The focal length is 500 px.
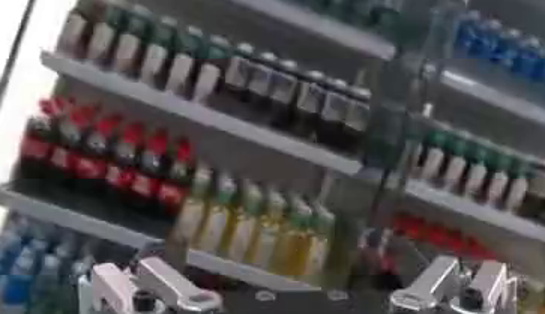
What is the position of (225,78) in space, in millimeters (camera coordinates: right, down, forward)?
(-126, -212, 1331)

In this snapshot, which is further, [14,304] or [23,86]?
[23,86]

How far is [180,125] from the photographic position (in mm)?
1596

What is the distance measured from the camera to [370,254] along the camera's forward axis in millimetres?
1267

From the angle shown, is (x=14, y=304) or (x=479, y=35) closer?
(x=14, y=304)

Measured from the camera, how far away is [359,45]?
54.99 inches

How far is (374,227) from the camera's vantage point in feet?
4.168

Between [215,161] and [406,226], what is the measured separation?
0.635 metres

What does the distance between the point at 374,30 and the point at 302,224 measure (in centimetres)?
59.7

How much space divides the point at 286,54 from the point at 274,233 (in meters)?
0.598

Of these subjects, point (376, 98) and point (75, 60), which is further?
point (376, 98)

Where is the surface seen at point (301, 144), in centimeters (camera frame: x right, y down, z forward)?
(7.6, -3.4, 134.1)

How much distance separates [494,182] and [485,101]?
0.805ft

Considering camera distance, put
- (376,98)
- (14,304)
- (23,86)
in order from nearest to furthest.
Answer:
(14,304) < (376,98) < (23,86)

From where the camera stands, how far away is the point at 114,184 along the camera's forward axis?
4.133 ft

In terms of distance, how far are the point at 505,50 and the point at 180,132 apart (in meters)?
1.045

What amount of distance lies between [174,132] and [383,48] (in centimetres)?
70.0

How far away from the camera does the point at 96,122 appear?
1.335 m

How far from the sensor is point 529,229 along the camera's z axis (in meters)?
1.495

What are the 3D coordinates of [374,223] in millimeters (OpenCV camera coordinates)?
(258, 165, 1272)

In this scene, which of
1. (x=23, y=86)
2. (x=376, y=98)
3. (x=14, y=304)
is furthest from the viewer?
(x=23, y=86)

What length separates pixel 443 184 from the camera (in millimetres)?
1482

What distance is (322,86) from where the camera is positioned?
140.0cm
